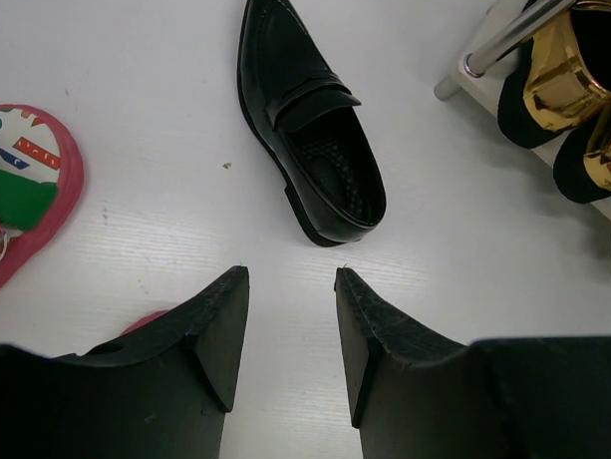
Estimate the camera's range to the surface at x=593, y=163.
=> 0.416 m
Estimate the camera's range to the surface at x=208, y=281.
=> 0.406 m
Estimate the camera's range to the surface at x=5, y=272.
=> 0.347 m
Estimate the camera's range to the surface at x=599, y=116.
=> 0.429 m
